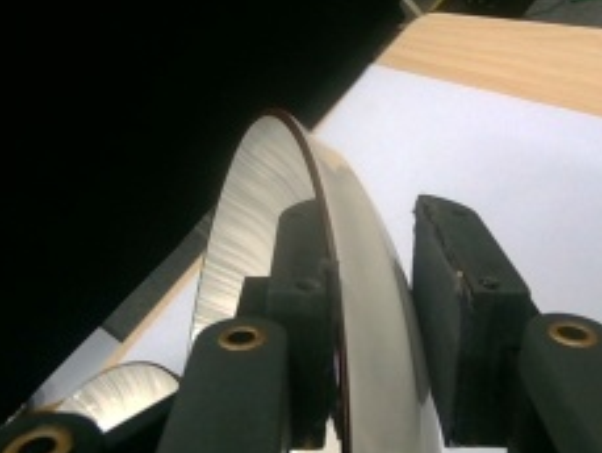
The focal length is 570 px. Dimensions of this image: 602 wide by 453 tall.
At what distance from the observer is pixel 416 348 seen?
0.286 feet

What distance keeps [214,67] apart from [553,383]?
963 millimetres

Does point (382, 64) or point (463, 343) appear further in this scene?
point (382, 64)

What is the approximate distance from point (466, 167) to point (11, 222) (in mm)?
734

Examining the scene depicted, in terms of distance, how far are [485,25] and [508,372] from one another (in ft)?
1.589

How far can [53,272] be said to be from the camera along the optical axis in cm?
95.4

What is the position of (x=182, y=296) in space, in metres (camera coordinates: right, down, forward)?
(-0.099, 0.058, 0.487)

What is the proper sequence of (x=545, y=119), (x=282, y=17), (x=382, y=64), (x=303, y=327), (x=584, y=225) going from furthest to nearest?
(x=282, y=17)
(x=382, y=64)
(x=545, y=119)
(x=584, y=225)
(x=303, y=327)

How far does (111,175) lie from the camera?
3.077 ft

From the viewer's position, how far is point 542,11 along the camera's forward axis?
1.478m

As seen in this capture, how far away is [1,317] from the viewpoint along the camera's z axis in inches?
36.83

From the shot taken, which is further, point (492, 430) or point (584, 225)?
point (584, 225)

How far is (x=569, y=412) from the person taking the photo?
0.190 ft

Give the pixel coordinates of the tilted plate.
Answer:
(343,283)

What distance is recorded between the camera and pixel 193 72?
944mm

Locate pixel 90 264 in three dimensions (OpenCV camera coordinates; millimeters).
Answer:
(-358, 64, 988)

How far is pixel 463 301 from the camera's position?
75mm

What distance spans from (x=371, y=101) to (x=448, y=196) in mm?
145
